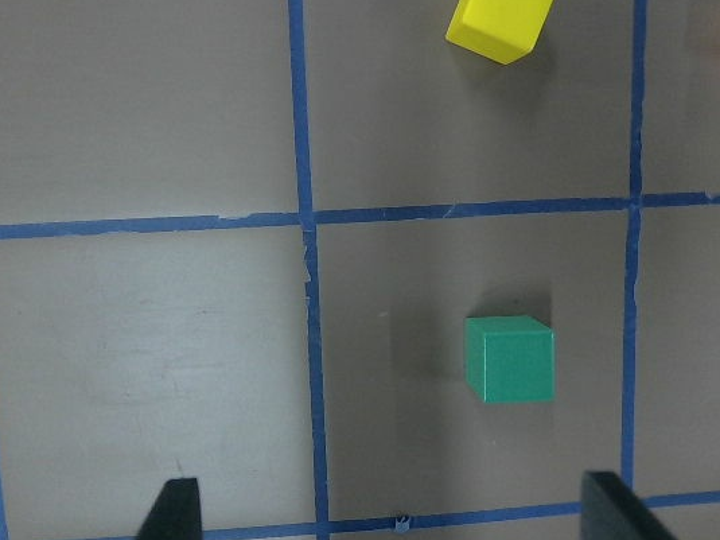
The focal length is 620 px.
- viewer distance to the surface at (250, 248): 44.2 centimetres
- farther one between the surface at (58, 111) and the surface at (654, 501): The surface at (654, 501)
- spatial distance the surface at (386, 72) to the surface at (250, 248): 15.6 centimetres
